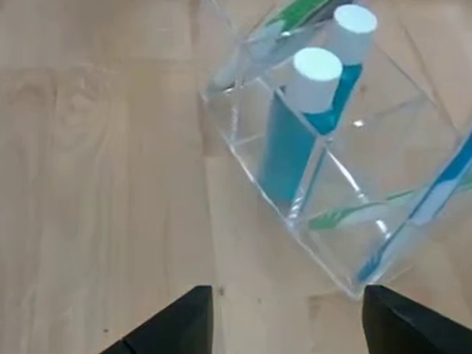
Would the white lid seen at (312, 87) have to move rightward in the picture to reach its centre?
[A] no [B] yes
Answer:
[A]
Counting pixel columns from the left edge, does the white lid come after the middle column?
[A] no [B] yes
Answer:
[B]
